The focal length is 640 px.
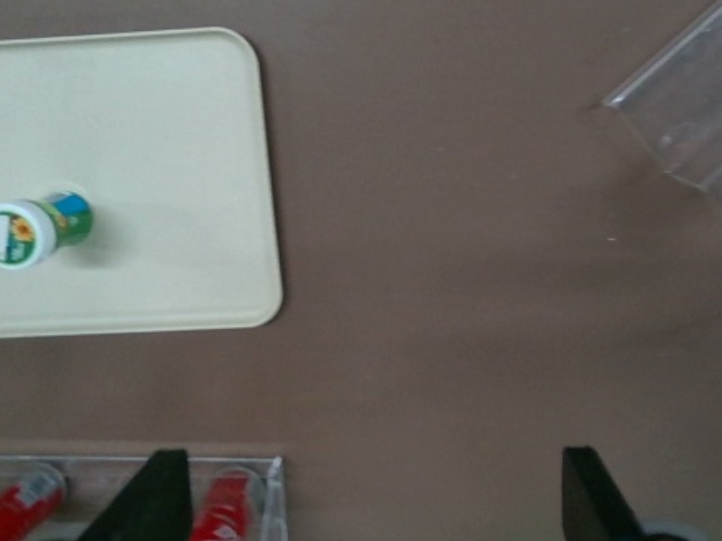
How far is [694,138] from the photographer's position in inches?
20.57

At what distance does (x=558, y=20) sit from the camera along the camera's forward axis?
0.509m

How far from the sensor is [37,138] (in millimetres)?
584

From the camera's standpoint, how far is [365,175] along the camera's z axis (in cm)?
56.3

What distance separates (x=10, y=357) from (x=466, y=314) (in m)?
0.441

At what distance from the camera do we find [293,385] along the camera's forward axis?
0.625 m

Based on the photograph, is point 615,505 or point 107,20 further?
point 107,20

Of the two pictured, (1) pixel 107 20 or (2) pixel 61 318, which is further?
(2) pixel 61 318

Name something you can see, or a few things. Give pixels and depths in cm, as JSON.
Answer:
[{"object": "tray", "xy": [166, 152], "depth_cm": 57.4}]

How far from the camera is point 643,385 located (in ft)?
1.931

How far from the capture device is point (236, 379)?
0.630 m

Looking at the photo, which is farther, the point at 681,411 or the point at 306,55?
the point at 681,411

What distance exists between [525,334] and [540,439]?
11.1 centimetres

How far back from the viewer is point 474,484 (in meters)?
0.635

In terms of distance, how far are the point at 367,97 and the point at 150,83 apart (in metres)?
0.189

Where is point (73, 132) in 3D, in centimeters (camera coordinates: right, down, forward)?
(-25.4, -12.3, 57.9)

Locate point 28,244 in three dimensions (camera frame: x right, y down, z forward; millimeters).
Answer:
(-261, -22, 524)

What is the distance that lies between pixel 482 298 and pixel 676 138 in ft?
0.730
